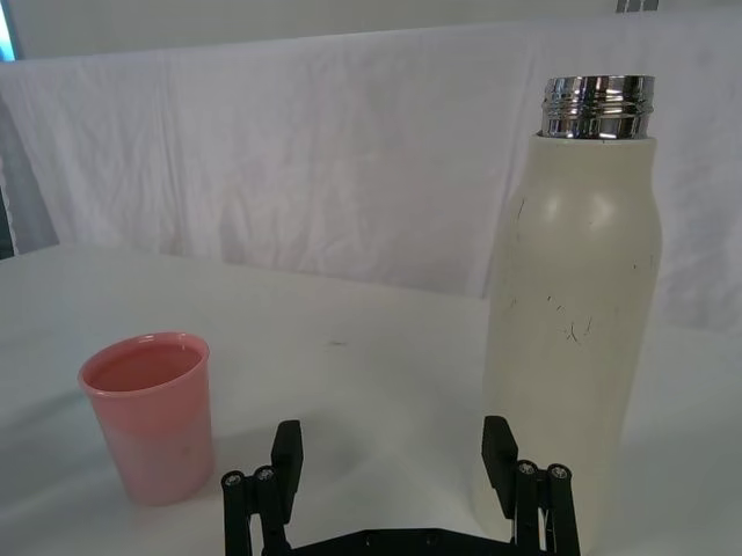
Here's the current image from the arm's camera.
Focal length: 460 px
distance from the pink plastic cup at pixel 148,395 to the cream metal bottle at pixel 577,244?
Approximately 21.3 cm
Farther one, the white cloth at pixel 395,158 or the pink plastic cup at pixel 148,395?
The white cloth
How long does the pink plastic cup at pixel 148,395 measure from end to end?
Approximately 9.9 cm
